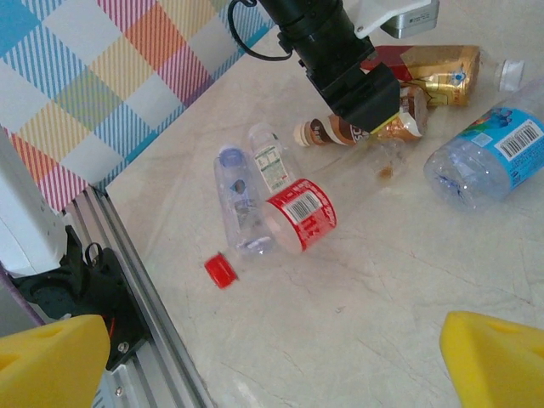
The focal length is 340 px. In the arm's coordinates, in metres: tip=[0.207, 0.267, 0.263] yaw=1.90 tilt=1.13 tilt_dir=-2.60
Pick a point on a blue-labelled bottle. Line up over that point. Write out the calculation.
Blue-labelled bottle: pixel (477, 169)
Where the gripper would land: (394, 405)
Gap right in the image ≈ 0.115 m
Gap up in the image ≈ 0.169 m
Image right, in the arm's axes = (cos(yaw), sin(yaw)) = (cos(1.90), sin(1.90)) = (-0.323, 0.946)
Image up, in the arm's axes = (-sin(yaw), cos(yaw)) = (-0.946, -0.323)
Move = gap right × image right + gap up × image up = 0.115 × (-0.323, 0.946) + 0.169 × (-0.946, -0.323) = (-0.197, 0.054) m
New position = tip + move = (0.207, 0.267) + (-0.197, 0.054) = (0.010, 0.321) m
Distance to move = √((-0.197)² + 0.054²) = 0.204 m
Already lined up (within 0.02 m)? 0.204 ≥ 0.02, so no
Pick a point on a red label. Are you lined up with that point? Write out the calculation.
Red label: pixel (303, 201)
Where the gripper would land: (394, 405)
Gap right in the image ≈ -0.034 m
Gap up in the image ≈ 0.155 m
Image right, in the arm's axes = (cos(yaw), sin(yaw)) = (cos(1.90), sin(1.90)) = (-0.323, 0.946)
Image up, in the arm's axes = (-sin(yaw), cos(yaw)) = (-0.946, -0.323)
Move = gap right × image right + gap up × image up = -0.034 × (-0.323, 0.946) + 0.155 × (-0.946, -0.323) = (-0.136, -0.082) m
New position = tip + move = (0.207, 0.267) + (-0.136, -0.082) = (0.071, 0.185) m
Distance to move = √((-0.136)² + (-0.082)²) = 0.159 m
Lined up (within 0.02 m)? 0.159 ≥ 0.02, so no
